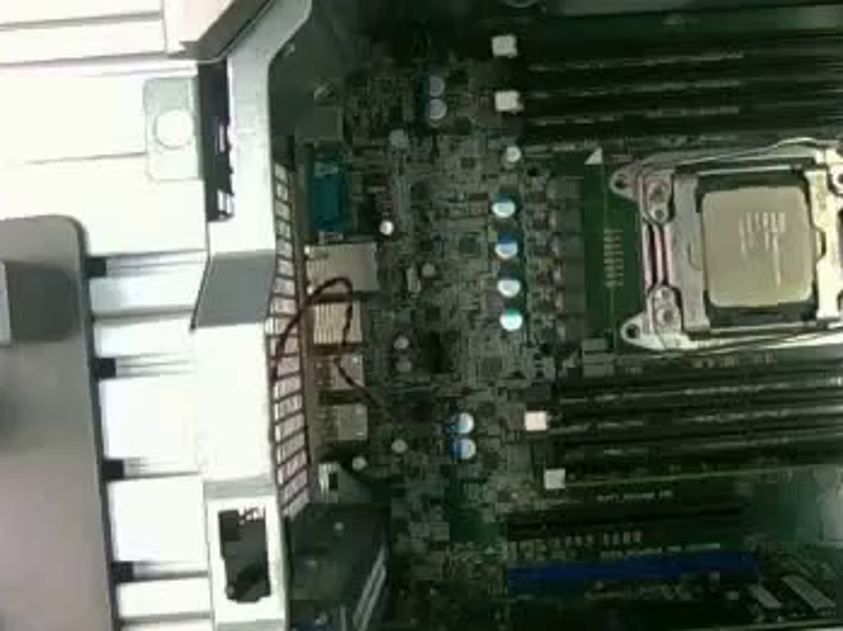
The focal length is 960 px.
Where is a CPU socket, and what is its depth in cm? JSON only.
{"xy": [752, 233], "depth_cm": 35.2}
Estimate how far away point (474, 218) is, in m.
0.358
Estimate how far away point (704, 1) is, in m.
0.358
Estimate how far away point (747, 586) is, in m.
0.320
